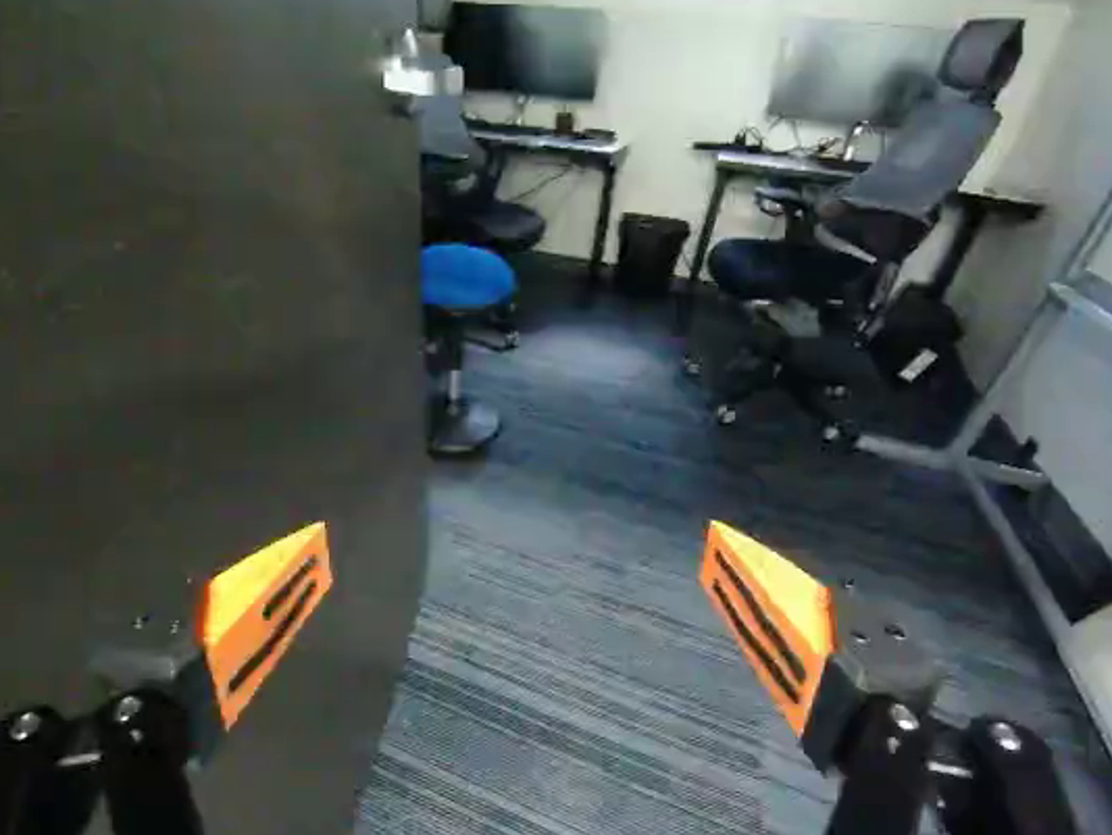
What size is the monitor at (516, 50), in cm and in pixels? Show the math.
Real size ≈ 77.3 cm
Edge pixels: (445, 46), (599, 55)
Size in the image = √((599 − 445)² + (55 − 46)²) = 154 px
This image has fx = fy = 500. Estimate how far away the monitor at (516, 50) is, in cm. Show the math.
Depth = focal length × real size / size in the image = 500 × 77.3 / 154 = 251.0 cm
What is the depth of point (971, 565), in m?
1.309
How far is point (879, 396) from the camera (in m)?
2.051
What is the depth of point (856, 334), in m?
2.537
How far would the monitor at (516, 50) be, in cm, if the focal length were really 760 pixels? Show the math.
Depth = focal length × real size / size in the image = 760 × 77.3 / 154 = 381.5 cm
